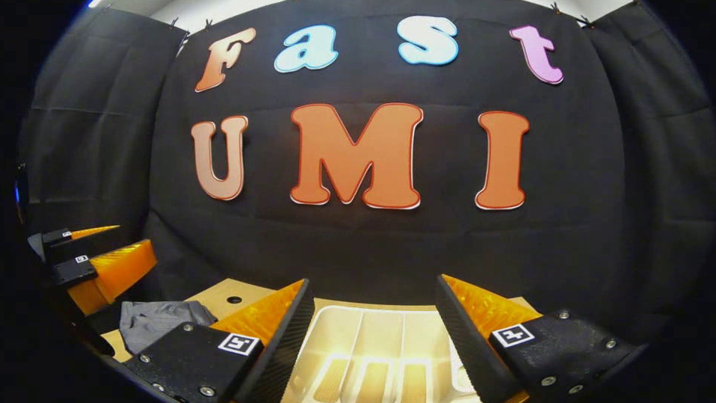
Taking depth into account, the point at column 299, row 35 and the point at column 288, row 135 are 16.3 inches apart.
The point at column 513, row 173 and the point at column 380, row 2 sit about 29.7 inches from each other.
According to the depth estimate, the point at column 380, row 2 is 20.9 inches from the camera.
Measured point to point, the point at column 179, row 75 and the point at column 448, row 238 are 52.9 inches apart.
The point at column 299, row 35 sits 24.0 inches from the camera.
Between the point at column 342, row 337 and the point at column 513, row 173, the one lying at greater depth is the point at column 513, row 173.
